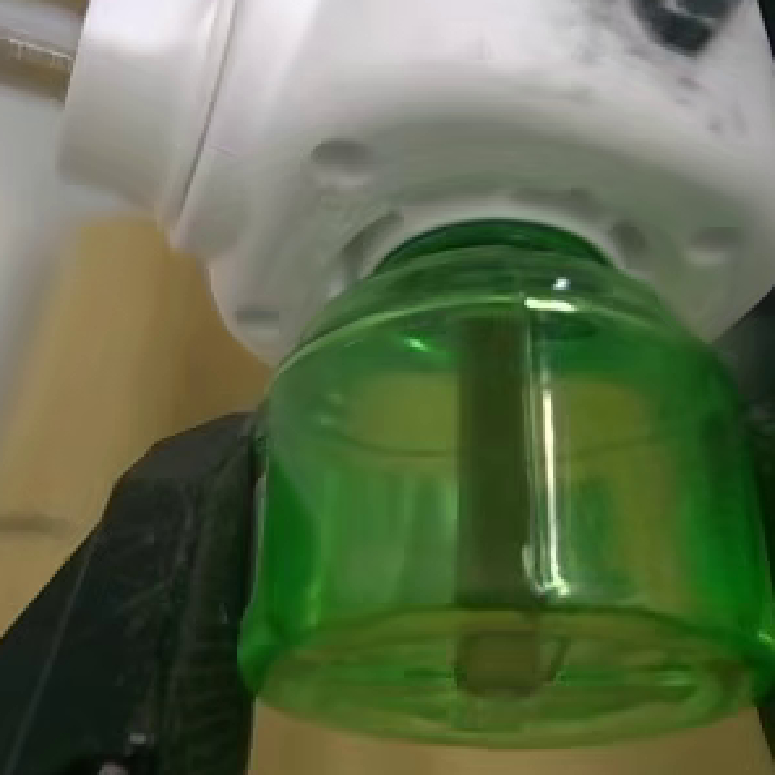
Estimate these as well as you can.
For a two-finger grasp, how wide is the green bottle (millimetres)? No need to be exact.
37 mm
